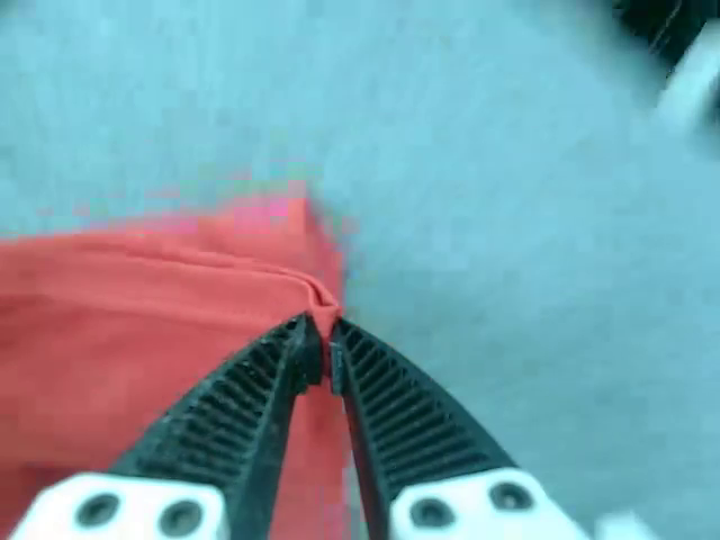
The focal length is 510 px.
distance from camera to the surface at (x=172, y=69): 9.6 inches
less depth (the surface at (x=87, y=147) vs the surface at (x=582, y=50)): The surface at (x=87, y=147)
measured depth of the surface at (x=140, y=55): 9.6 inches
point-to-point distance the surface at (x=87, y=147)–the surface at (x=411, y=318): 6.6 inches
depth at the surface at (x=411, y=318): 9.5 inches
the surface at (x=87, y=53) depth: 9.5 inches
camera range to the surface at (x=91, y=25): 9.6 inches
Distance (the surface at (x=91, y=25), the surface at (x=582, y=50)): 9.7 inches
